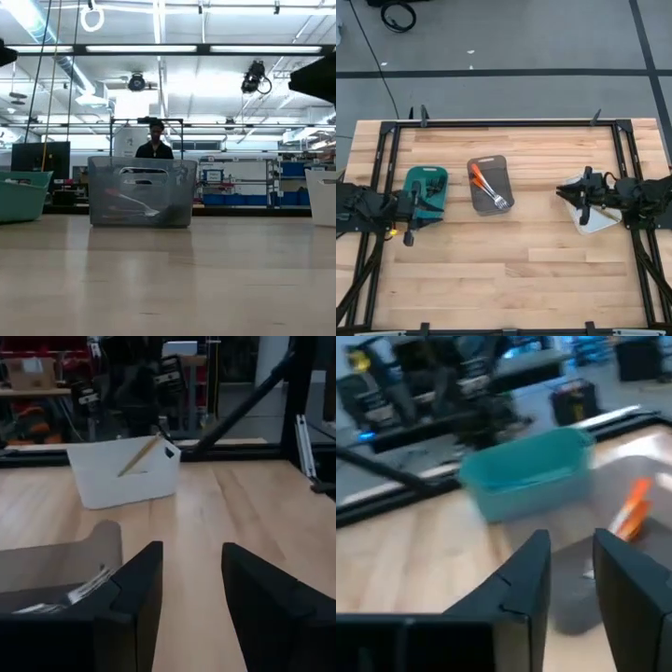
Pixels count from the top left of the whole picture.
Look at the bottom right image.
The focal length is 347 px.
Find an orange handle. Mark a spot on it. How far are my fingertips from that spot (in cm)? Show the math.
Where the fingertips would meet: at (576, 540), depth ≈ 10.9 cm
Orange handle: at (635, 514), depth ≈ 40.3 cm
Ahead = object depth - fingertip depth = 40.3 - 10.9 = 29.4 cm
Right of the fingertips ≈ 9.8 cm
Down from the fingertips ≈ 1.9 cm
Straight-line distance = sqrt(ahead^2 + right^2 + down^2) = sqrt(29.4^2 + 9.8^2 + 1.9^2) = 31.0 cm
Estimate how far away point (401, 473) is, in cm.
66.1
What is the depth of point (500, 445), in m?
0.614
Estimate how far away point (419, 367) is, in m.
0.468
